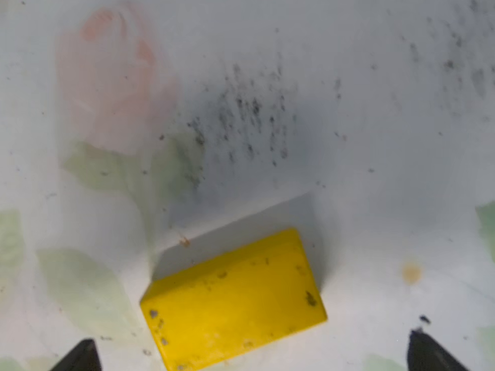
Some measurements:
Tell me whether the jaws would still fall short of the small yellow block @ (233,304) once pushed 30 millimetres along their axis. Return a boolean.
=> false
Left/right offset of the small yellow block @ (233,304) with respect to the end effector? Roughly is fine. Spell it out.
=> left by four millimetres
